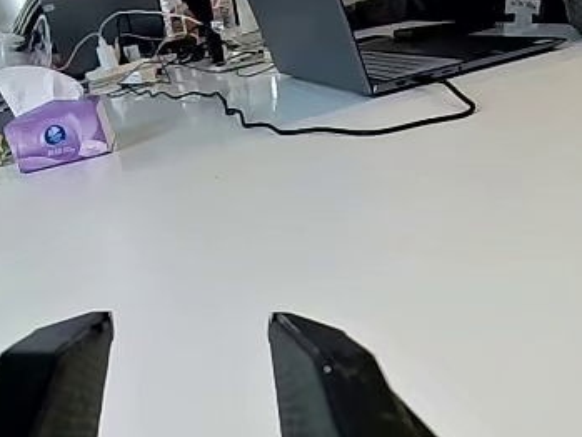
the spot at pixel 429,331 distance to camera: 23.6 centimetres
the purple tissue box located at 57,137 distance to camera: 64.0 centimetres
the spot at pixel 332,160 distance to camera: 47.7 centimetres
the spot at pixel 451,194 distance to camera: 37.2 centimetres
